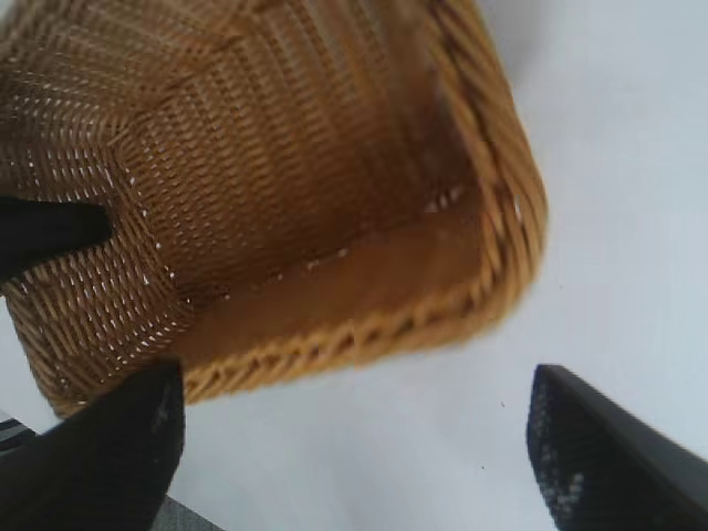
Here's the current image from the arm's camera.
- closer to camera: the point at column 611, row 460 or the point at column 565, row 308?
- The point at column 611, row 460.
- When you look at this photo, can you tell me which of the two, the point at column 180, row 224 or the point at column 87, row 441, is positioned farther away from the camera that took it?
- The point at column 180, row 224.
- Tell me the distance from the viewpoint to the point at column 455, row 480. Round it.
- 30 centimeters.
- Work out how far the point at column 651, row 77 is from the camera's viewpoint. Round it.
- 23 centimeters.
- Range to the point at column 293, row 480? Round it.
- 36 centimeters.
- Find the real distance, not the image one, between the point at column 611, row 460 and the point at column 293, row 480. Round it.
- 31 centimeters.
